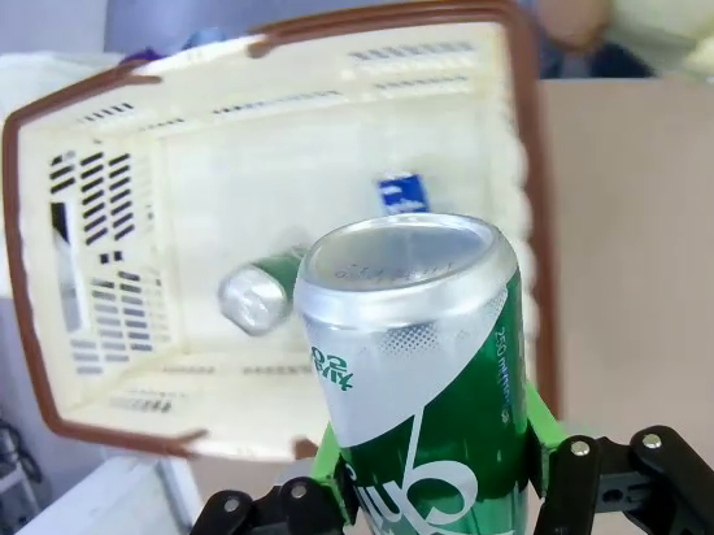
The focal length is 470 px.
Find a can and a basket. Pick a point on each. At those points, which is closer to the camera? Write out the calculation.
Can: at (408, 299), depth ≈ 8.8 cm
Basket: at (157, 175), depth ≈ 42.0 cm
Depths: 8.8 < 42.0
Closer: can
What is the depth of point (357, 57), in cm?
25.8
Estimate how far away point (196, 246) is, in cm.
44.0
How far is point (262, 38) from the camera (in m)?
0.21
